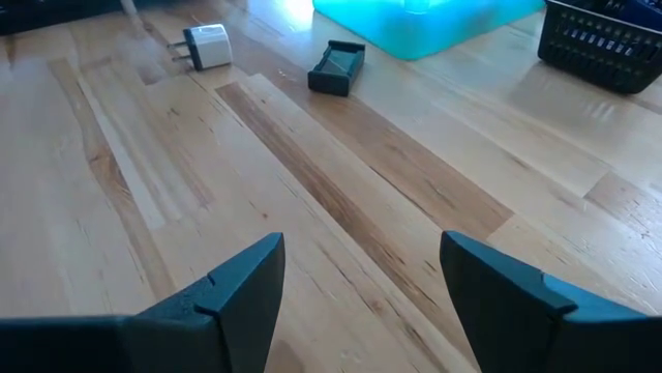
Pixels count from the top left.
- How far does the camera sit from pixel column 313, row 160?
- 22.7 cm
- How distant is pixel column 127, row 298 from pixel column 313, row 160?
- 13.1 cm
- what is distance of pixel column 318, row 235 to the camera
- 18.8 cm
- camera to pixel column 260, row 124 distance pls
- 25.1 cm
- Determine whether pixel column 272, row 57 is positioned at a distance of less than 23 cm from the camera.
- no
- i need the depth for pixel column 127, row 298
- 16.3 cm
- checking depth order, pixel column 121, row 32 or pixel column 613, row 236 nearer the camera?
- pixel column 613, row 236
